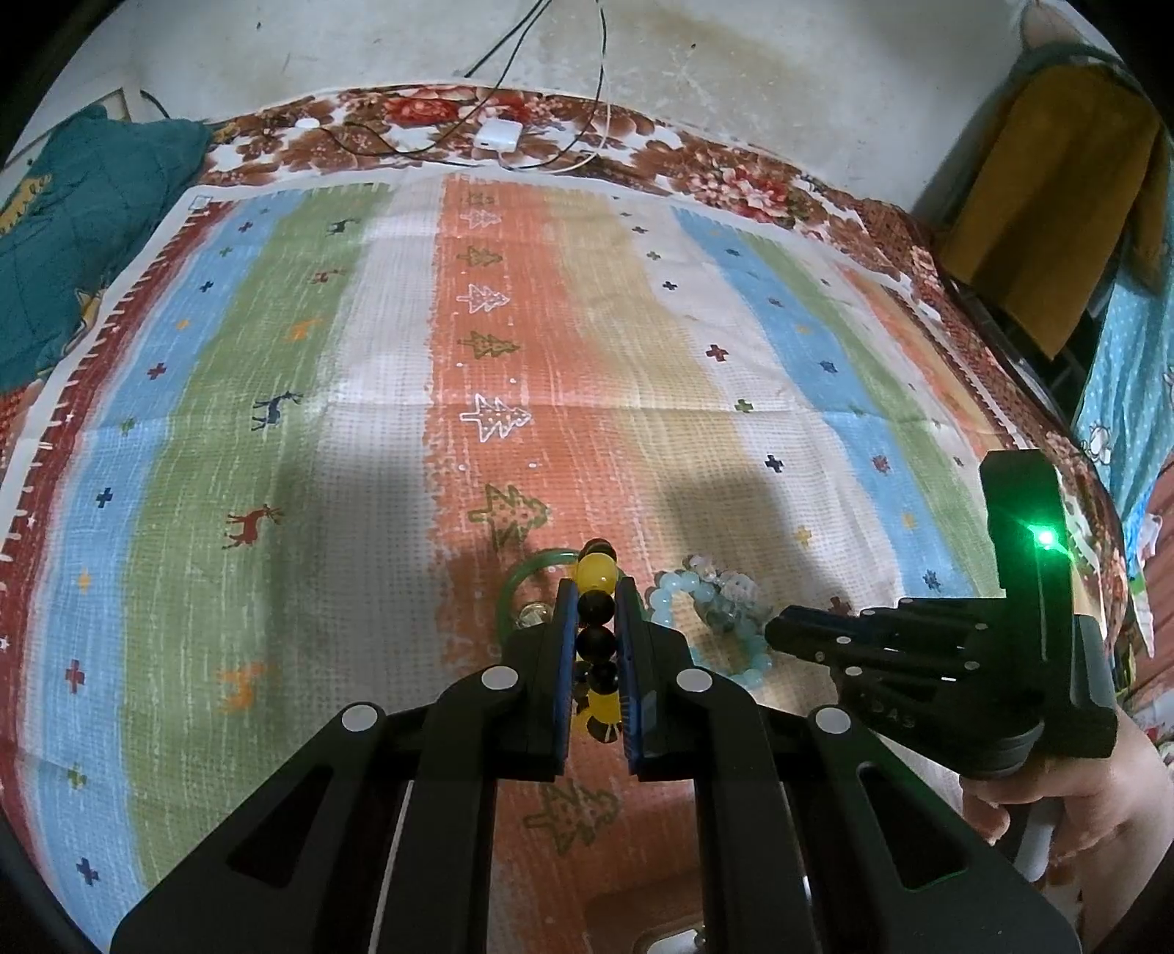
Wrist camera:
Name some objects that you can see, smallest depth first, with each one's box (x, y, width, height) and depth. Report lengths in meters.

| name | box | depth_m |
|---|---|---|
| light blue bead bracelet | [648, 555, 125, 135] | 0.240 |
| white power adapter | [473, 118, 50, 35] | 0.571 |

